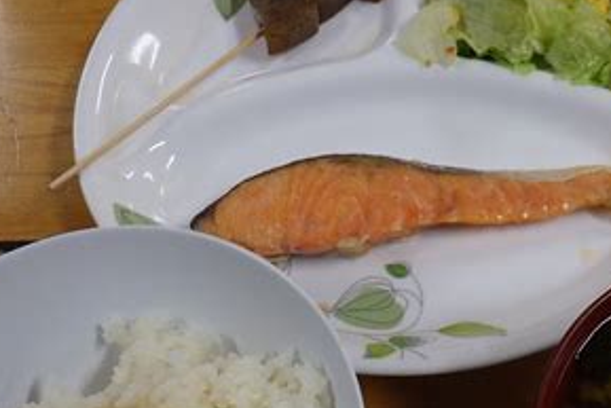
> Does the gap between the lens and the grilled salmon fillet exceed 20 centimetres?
Yep.
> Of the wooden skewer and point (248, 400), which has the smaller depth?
Point (248, 400).
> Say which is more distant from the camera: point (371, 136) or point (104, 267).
Point (371, 136).
